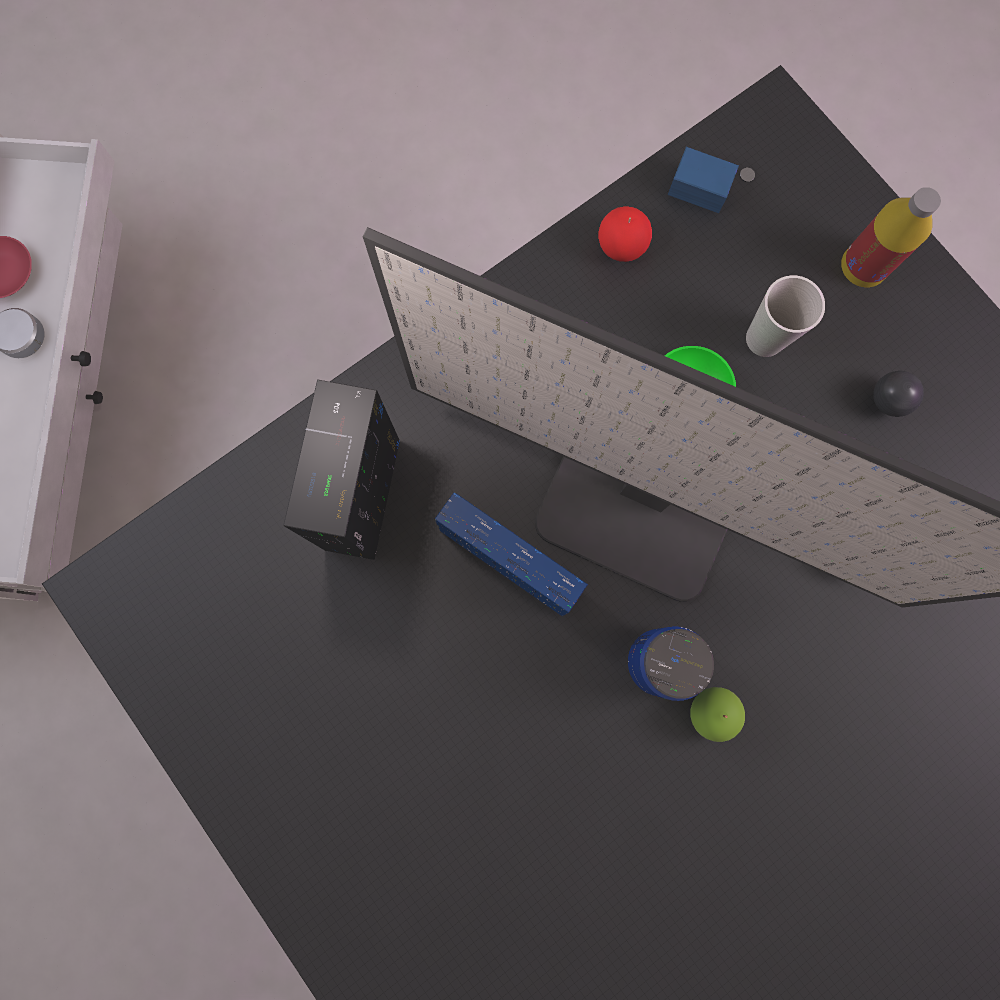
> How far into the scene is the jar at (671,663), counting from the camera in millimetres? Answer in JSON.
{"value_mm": 928}
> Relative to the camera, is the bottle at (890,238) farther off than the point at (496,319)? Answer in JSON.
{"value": true}
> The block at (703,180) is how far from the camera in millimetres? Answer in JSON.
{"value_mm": 1105}
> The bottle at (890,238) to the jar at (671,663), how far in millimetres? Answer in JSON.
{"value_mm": 559}
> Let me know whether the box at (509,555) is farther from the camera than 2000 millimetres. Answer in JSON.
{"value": false}
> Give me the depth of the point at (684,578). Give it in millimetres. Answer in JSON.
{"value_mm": 1048}
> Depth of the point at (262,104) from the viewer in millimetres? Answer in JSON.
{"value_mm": 2052}
